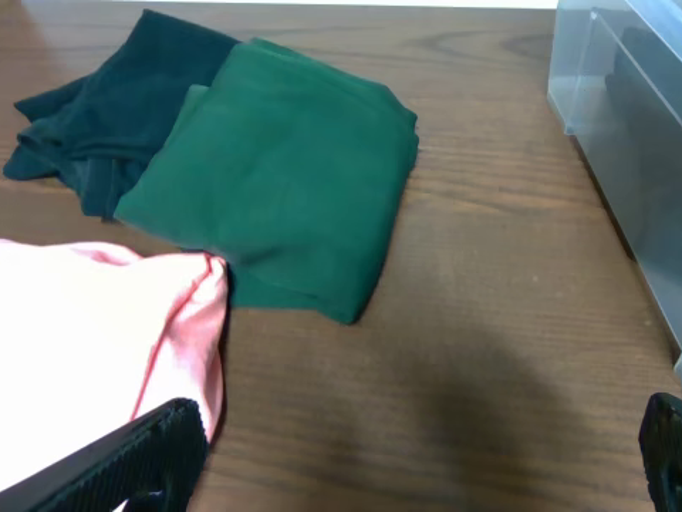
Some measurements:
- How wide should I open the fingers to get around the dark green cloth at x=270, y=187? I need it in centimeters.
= 12.6
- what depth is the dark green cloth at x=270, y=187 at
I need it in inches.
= 9.4
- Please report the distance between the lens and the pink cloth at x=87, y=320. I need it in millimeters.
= 201
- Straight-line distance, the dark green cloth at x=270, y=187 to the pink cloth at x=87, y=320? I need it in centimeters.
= 10.2
